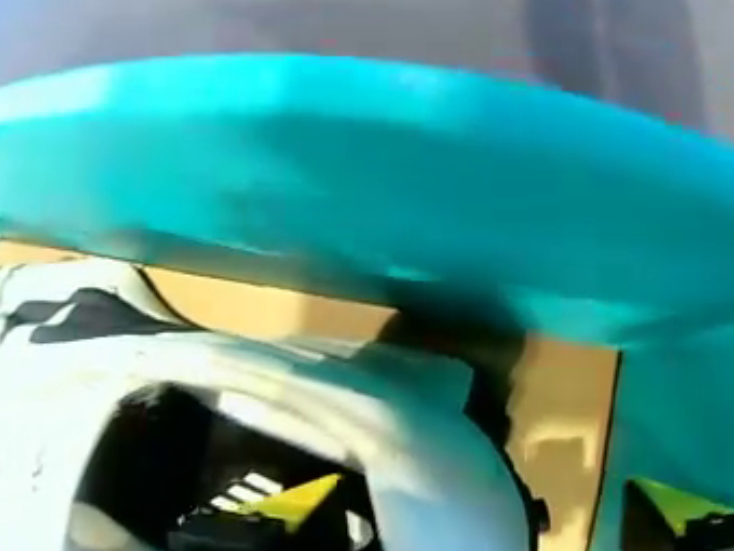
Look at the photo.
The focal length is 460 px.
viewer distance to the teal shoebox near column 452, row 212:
68mm
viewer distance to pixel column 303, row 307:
182mm
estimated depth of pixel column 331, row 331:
179mm
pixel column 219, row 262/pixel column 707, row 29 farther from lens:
pixel column 707, row 29
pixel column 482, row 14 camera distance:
205mm
